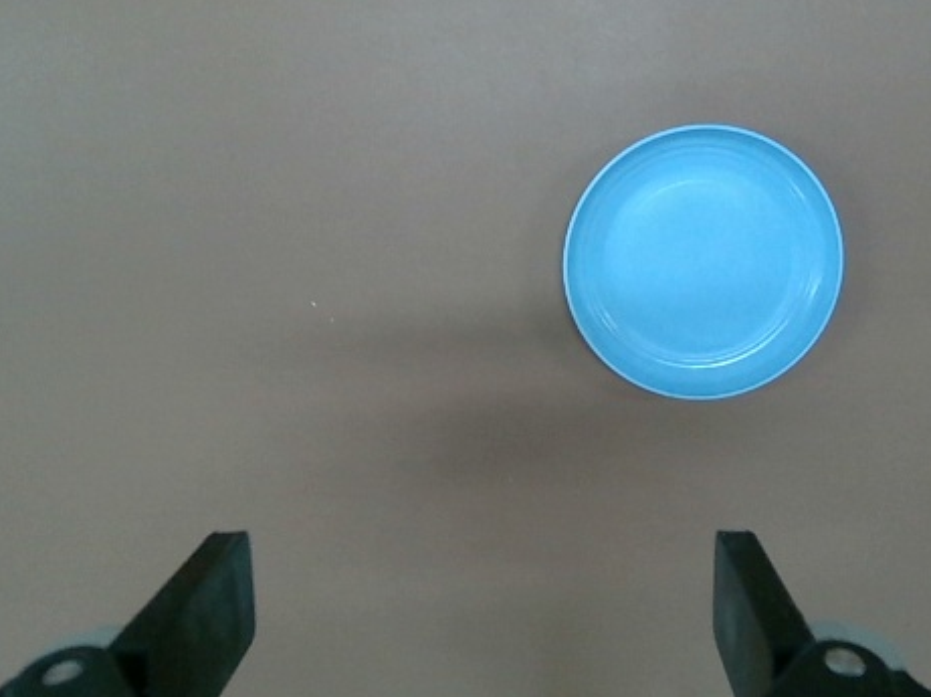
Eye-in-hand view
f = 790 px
How much more must the gripper move forward for its fingers to be level with the blue plate at pixel column 701, row 239?
Options: 225 millimeters | 407 millimeters | 736 millimeters | 124 millimeters
407 millimeters
What is the two-direction offset between the gripper axis and the blue plate at pixel column 701, row 239?
Options: left: 130 millimeters, down: 37 millimeters | right: 130 millimeters, down: 37 millimeters | right: 130 millimeters, up: 37 millimeters | left: 130 millimeters, up: 37 millimeters
right: 130 millimeters, up: 37 millimeters
